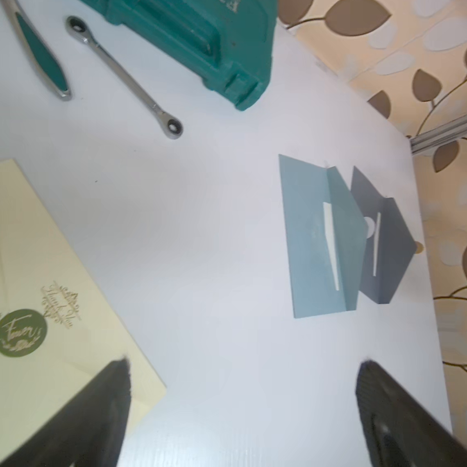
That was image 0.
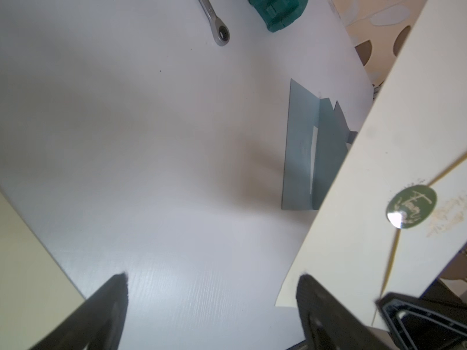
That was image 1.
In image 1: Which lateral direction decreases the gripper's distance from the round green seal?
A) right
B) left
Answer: A
